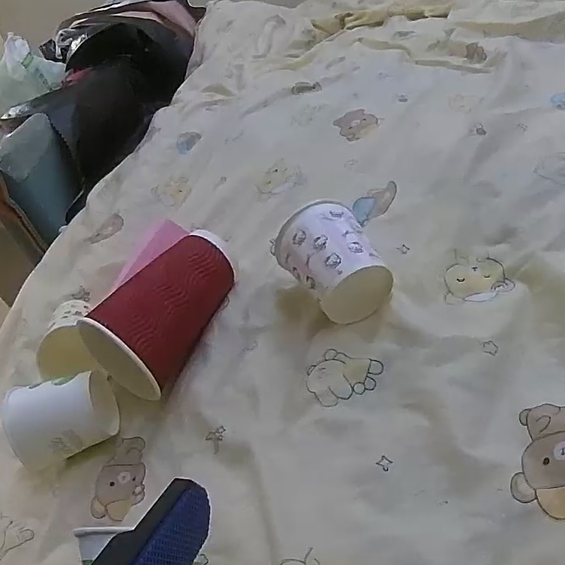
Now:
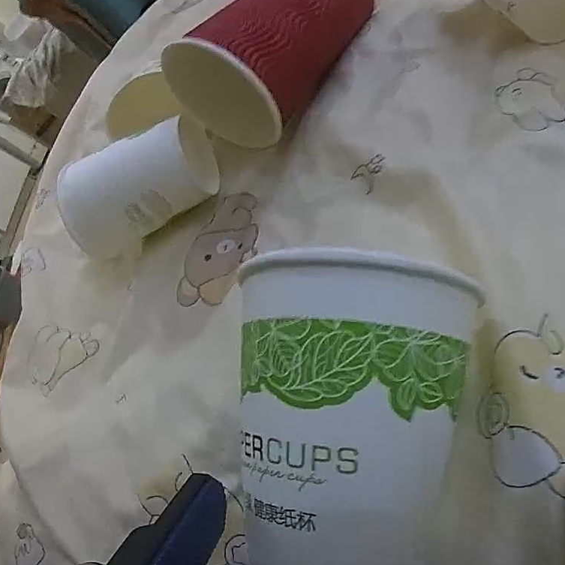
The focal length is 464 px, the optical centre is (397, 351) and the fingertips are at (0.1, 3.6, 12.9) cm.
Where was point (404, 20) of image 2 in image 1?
[253, 294]
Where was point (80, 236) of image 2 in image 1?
[19, 452]
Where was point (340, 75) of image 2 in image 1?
[204, 346]
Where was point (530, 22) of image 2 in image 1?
[333, 311]
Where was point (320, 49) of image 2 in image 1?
[188, 327]
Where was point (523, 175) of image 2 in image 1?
[312, 445]
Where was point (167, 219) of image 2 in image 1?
[82, 449]
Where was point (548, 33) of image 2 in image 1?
[349, 316]
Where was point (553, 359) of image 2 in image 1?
out of view
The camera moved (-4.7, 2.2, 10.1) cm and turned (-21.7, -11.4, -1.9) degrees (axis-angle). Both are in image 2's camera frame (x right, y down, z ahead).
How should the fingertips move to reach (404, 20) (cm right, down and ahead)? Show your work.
In image 1: (253, 294)
Lens distortion: too large to triangulate
Estimated depth ≈ 23.3 cm
Right of the camera ≈ 0.4 cm
Down from the camera ≈ -20.4 cm
From the fingertips = (right, down, depth) - fingertips = (0.4, -20.4, 23.3) - (0.1, 3.6, 12.9) = (0.3, -24.0, 10.4) cm
Between the fingers? no
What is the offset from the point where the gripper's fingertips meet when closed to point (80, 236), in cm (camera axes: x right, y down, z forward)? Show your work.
In image 1: (19, 452)
Lens distortion: too large to triangulate
Estimated depth ≈ 20.6 cm
Right of the camera ≈ -17.5 cm
Down from the camera ≈ -6.3 cm
From the fingertips = (right, down, depth) - fingertips = (-17.5, -6.3, 20.6) - (0.1, 3.6, 12.9) = (-17.6, -9.9, 7.7) cm
Between the fingers? no
